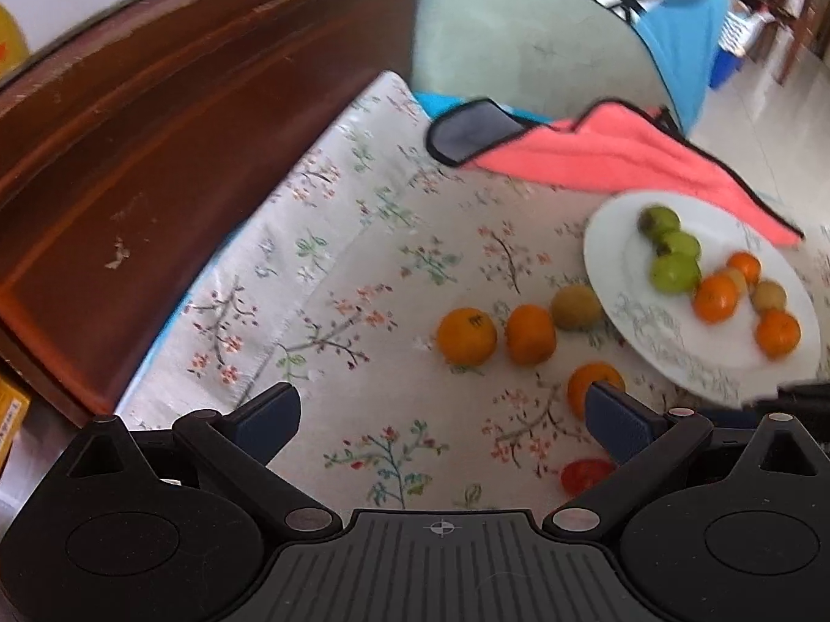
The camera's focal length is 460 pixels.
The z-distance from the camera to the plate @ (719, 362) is 9.8 in.
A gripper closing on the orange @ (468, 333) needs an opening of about 1.2 in.
